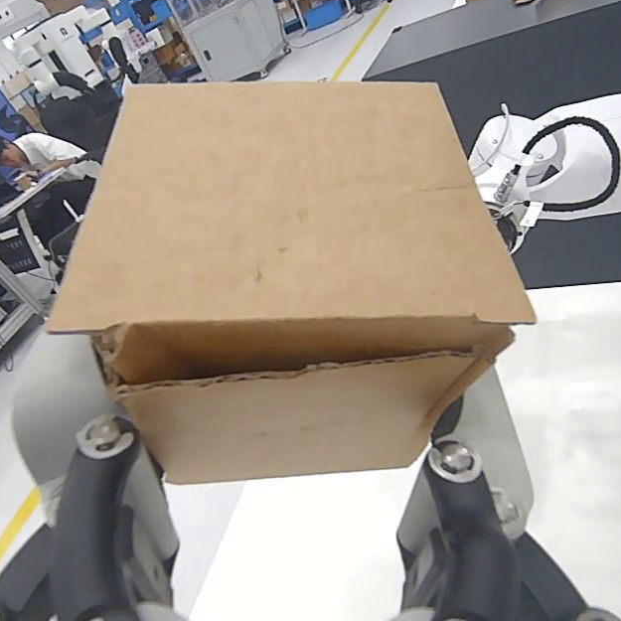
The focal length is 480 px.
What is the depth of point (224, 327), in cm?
8.1
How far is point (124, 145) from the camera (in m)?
0.106
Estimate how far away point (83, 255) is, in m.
0.088
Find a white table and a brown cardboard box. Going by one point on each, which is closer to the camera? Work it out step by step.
White table: at (618, 458), depth ≈ 51.9 cm
Brown cardboard box: at (281, 206), depth ≈ 9.4 cm
Comparison: 9.4 < 51.9
Closer to the camera: brown cardboard box
